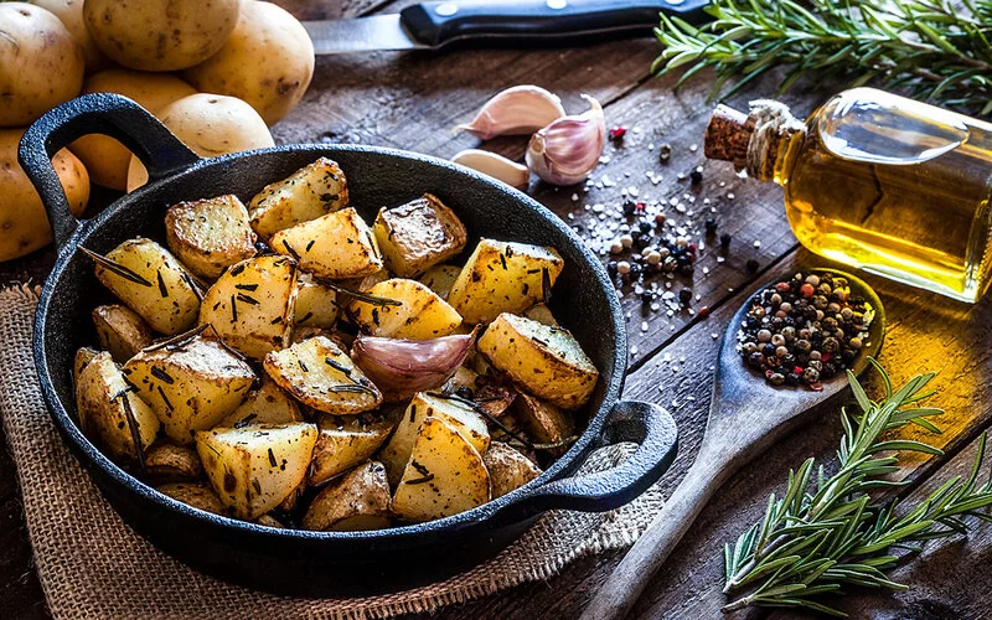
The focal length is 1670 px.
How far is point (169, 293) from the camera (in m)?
0.560
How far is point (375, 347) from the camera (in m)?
0.543
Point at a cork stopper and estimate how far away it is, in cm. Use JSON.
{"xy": [728, 135], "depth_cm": 67.1}
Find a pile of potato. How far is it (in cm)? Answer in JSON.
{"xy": [330, 358], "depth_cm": 54.1}
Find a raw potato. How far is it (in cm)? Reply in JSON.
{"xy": [208, 129], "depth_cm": 64.2}
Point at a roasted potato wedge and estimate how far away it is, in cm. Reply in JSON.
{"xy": [190, 385], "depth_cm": 52.6}
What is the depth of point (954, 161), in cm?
63.0
